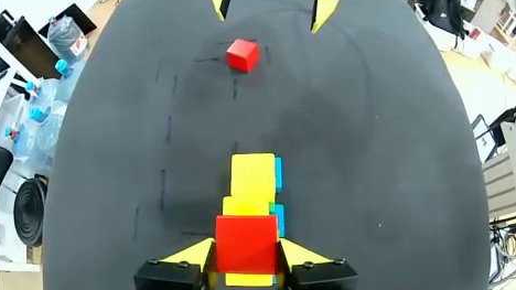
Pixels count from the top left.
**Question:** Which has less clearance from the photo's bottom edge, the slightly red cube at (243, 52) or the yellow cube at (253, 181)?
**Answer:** The yellow cube

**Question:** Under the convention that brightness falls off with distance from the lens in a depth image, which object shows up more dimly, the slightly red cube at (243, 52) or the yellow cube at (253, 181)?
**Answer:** The slightly red cube

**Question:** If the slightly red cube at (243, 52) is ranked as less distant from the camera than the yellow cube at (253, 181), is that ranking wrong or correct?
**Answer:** Wrong

